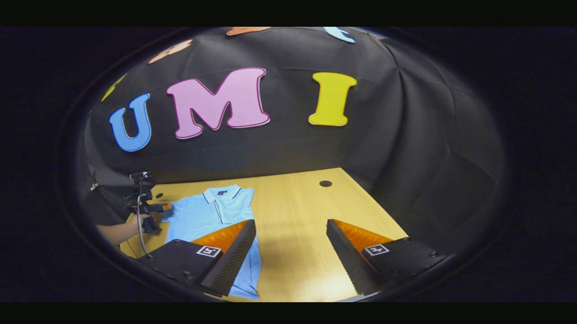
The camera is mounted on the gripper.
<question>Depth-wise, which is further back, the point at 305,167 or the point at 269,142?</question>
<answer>The point at 305,167.</answer>
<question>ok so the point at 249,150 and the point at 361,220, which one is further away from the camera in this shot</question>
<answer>The point at 249,150.</answer>
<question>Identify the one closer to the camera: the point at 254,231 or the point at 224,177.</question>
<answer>The point at 254,231.</answer>
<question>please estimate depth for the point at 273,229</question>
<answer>~15.6 in.</answer>
